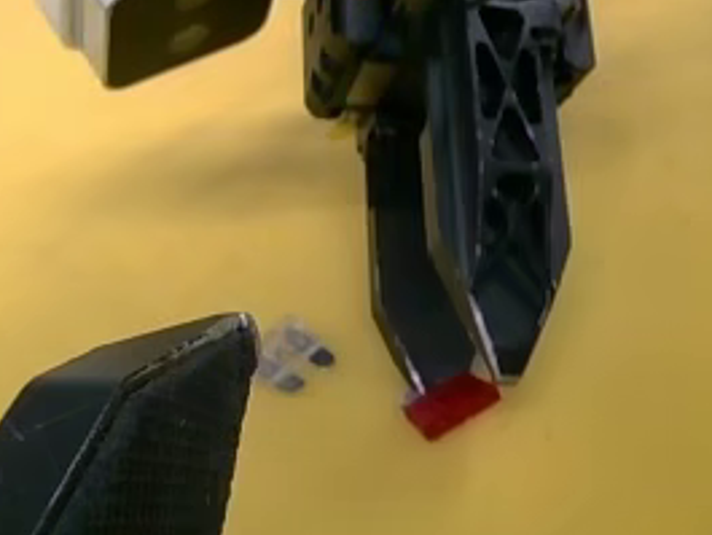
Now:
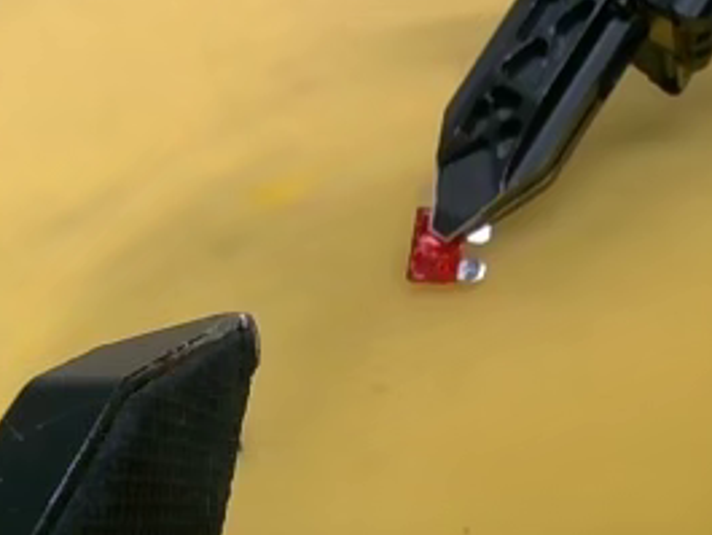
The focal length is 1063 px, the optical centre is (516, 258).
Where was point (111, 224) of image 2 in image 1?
[200, 158]
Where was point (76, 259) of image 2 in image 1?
[168, 189]
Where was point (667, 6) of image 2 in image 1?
moved
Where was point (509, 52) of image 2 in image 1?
moved
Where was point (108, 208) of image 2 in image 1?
[197, 143]
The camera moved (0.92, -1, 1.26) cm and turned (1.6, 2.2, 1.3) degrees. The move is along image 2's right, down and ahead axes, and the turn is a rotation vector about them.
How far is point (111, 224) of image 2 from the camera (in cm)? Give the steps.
Match in image 1: (200, 158)
Lens distortion: small
Corrected for the turn = (200, 158) rotated by (-1.6, -2.2, -1.3) degrees = (154, 195)
Disparity in x = 154 - 111 = 43 px
Pixels from centre = 154 - 516 = -362 px
Depth = (focal length * move right - pixels from centre * move ahead) / disparity = (1063 * 0.92 - (-362) * 1.26) / 43 = (977.96 - (-456.12)) / 43 = 1434.08 / 43 = 33.4 cm
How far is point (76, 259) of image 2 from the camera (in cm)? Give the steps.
Match in image 1: (168, 189)
Lens distortion: small
Corrected for the turn = (168, 189) rotated by (-1.6, -2.2, -1.3) degrees = (122, 227)
Disparity in x = 122 - 76 = 46 px
Pixels from centre = 122 - 516 = -394 px
Depth = (focal length * move right - pixels from centre * move ahead) / disparity = (1063 * 0.92 - (-394) * 1.26) / 46 = (977.96 - (-496.44)) / 46 = 1474.4 / 46 = 32.1 cm
